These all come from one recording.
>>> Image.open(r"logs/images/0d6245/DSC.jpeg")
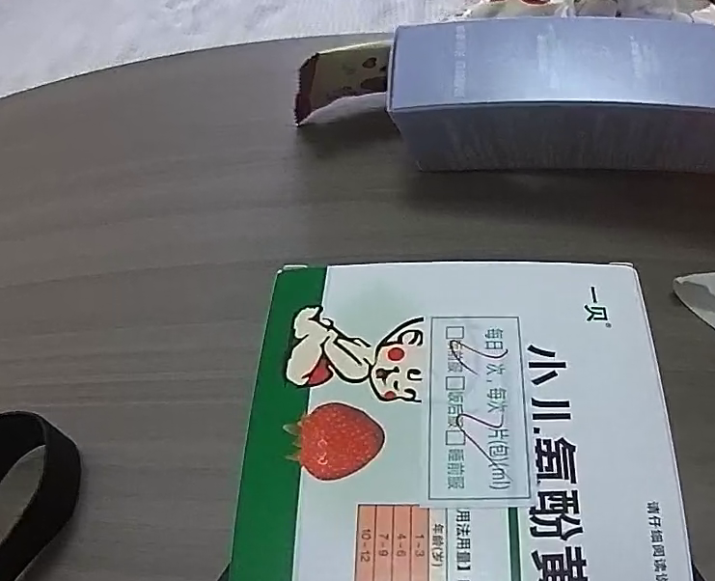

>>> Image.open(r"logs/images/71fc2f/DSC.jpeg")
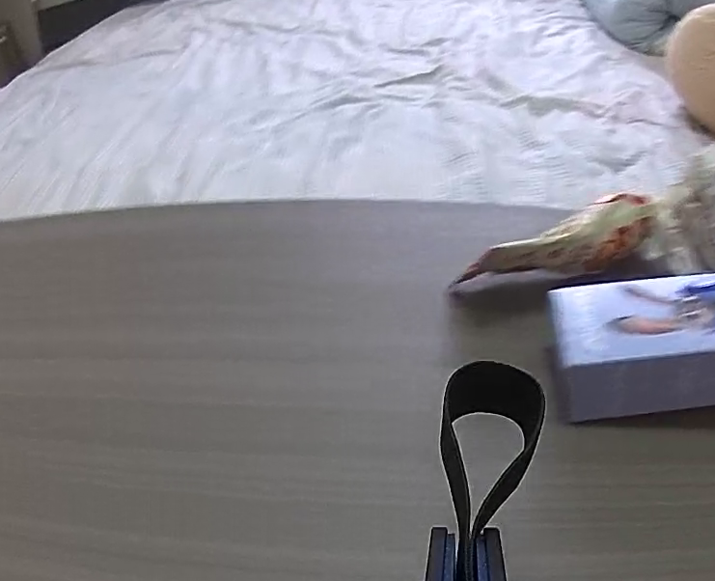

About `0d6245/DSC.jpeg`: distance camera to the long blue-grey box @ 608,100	140 millimeters
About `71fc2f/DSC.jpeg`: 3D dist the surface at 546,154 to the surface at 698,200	372 millimeters
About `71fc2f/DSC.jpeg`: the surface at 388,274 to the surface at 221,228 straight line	104 millimeters
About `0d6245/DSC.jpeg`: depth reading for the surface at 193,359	158 millimeters
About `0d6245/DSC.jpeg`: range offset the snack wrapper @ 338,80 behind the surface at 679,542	113 millimeters
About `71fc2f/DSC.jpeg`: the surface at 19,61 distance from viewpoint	1167 millimeters
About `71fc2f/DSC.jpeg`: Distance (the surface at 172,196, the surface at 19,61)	1005 millimeters
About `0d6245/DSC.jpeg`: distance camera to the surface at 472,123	161 millimeters
